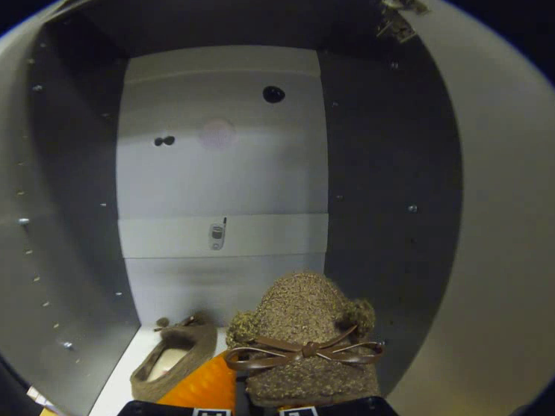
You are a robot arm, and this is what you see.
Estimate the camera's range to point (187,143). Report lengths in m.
approx. 0.357 m

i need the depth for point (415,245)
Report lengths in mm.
approx. 179 mm

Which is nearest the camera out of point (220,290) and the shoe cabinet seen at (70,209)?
the shoe cabinet seen at (70,209)

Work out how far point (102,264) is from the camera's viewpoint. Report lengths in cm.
approx. 27.5 cm

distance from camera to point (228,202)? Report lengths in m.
approx. 0.373 m

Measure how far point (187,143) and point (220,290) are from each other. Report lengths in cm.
approx. 28.2 cm

